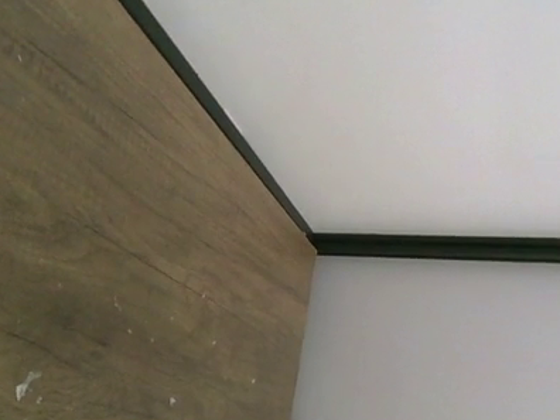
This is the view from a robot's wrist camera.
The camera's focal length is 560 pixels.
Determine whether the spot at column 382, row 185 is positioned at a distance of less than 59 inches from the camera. Yes.
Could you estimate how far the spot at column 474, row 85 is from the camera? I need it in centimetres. It's roughly 52.3 centimetres from the lens.
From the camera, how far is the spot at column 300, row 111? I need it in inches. Estimated at 23.9 inches.
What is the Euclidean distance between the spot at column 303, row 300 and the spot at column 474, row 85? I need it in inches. About 15.9 inches.
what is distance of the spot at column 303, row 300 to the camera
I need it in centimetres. Approximately 80.8 centimetres.
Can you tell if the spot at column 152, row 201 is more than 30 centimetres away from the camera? Yes.
